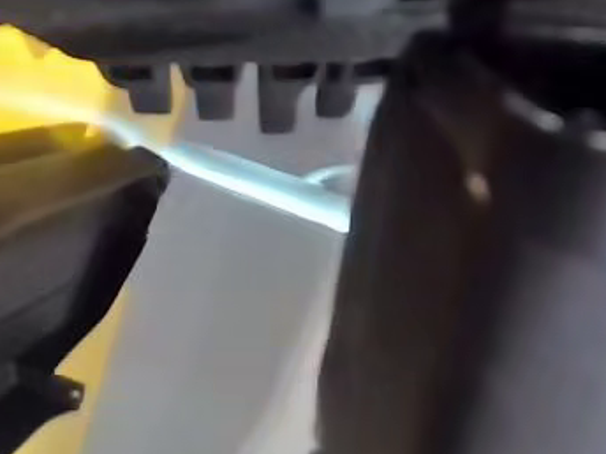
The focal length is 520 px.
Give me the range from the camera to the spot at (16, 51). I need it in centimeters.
Roughly 17.1 centimeters
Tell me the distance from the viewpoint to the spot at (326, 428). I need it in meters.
Roughly 0.079 meters
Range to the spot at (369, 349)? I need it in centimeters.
Roughly 6.6 centimeters
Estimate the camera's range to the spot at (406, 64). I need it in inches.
Roughly 2.4 inches
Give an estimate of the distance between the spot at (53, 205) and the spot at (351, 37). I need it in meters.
Roughly 0.136 meters
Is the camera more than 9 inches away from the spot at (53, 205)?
No
